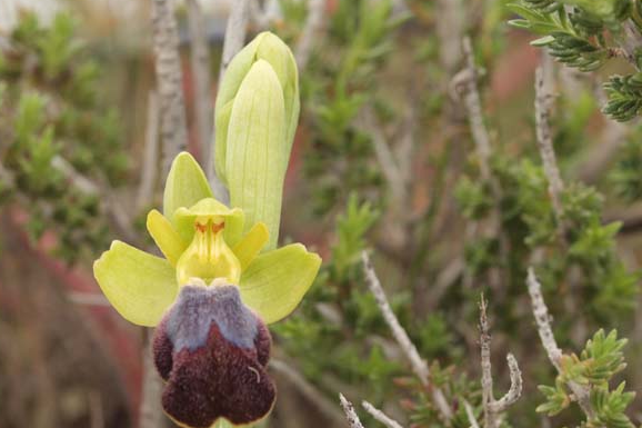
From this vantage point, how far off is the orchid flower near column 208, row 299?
14.8 centimeters
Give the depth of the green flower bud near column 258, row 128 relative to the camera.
15.5 centimeters
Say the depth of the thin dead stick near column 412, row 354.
16.6 centimeters
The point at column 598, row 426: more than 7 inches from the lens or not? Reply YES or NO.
NO
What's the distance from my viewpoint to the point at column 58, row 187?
19.3 centimeters
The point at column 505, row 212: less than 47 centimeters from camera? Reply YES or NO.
YES
